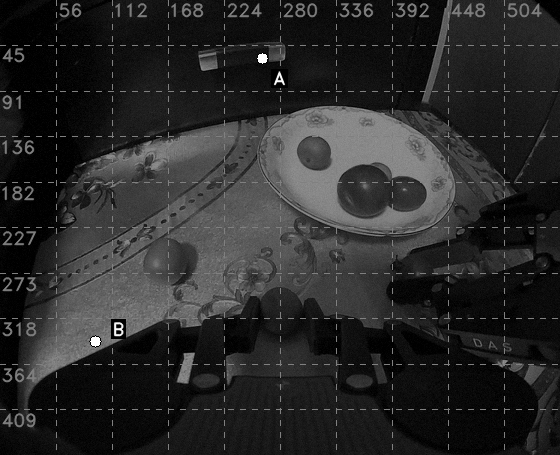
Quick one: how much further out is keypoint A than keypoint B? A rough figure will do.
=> 77 millimeters.
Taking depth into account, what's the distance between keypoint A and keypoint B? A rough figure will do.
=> 296 millimeters.
